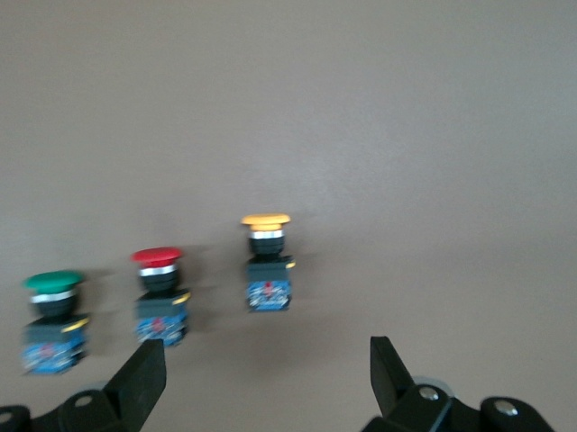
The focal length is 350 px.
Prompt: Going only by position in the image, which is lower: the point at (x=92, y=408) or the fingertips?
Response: the point at (x=92, y=408)

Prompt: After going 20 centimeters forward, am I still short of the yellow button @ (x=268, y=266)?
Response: no

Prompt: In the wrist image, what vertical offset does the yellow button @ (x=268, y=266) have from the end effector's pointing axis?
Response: 0.5 centimeters up

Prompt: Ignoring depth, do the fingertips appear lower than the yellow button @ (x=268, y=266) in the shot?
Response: yes

